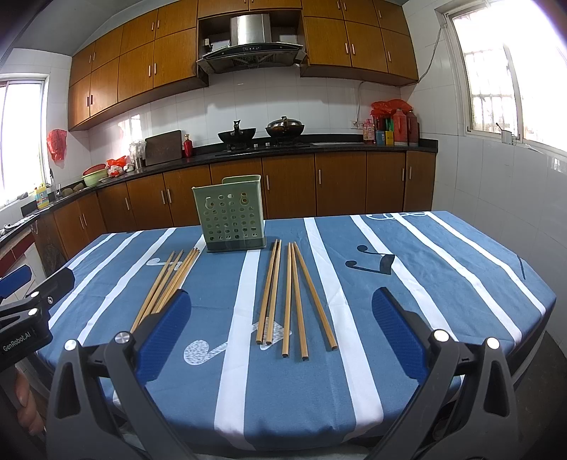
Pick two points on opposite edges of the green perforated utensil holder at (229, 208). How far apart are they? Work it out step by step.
Physical span ~ 13.1 cm
Opposite edges: (198, 216), (262, 211)
Apparent span = sqrt((262 - 198)**2 + (216 - 211)**2) = 64 px
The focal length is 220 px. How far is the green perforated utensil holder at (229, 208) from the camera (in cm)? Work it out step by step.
Distance from the camera = focal length * physical span / apparent span = 220 * 13.1 / 64 = 45.0 cm
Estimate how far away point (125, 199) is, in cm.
147.1
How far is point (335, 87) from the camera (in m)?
1.789
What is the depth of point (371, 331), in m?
0.235
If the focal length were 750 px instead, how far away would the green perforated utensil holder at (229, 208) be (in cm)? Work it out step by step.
Distance from the camera = focal length * physical span / apparent span = 750 * 13.1 / 64 = 153.5 cm
